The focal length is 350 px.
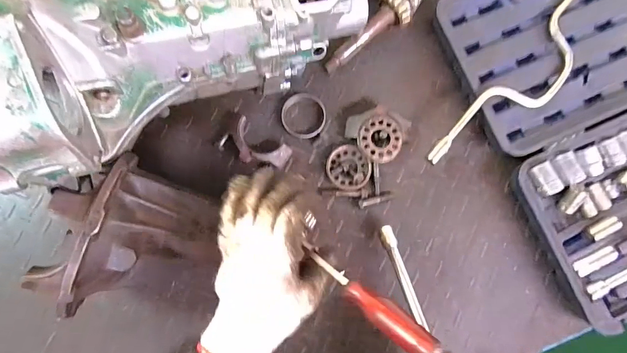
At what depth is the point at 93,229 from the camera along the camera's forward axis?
33.4cm

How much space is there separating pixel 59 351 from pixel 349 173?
482mm

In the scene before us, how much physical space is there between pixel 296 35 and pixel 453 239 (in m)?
0.380

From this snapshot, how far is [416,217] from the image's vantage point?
54.9cm

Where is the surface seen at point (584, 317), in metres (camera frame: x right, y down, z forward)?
(0.396, 0.206, 0.513)

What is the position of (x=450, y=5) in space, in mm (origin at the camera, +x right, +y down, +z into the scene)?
(217, -271, 556)

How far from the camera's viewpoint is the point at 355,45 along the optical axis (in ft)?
1.802

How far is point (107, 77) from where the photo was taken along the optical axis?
349 millimetres

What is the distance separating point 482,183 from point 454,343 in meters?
0.247

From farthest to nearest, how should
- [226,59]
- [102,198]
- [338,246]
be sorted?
1. [338,246]
2. [226,59]
3. [102,198]

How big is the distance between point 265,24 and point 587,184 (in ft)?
1.725

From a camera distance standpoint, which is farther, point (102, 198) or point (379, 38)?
point (379, 38)

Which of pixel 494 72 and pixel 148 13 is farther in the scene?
pixel 494 72

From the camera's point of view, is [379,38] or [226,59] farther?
[379,38]

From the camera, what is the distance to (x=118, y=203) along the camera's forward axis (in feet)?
1.245

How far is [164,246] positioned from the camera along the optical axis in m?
0.419

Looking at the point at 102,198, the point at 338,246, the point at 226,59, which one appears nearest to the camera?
the point at 102,198

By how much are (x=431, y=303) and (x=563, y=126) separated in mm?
345

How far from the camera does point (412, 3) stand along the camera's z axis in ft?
1.765

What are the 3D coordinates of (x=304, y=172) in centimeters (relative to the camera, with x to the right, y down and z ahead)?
(-1.5, -0.7, 54.3)

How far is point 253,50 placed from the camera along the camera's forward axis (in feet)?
1.366

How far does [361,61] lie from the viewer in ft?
1.841

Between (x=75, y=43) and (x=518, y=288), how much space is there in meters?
0.653
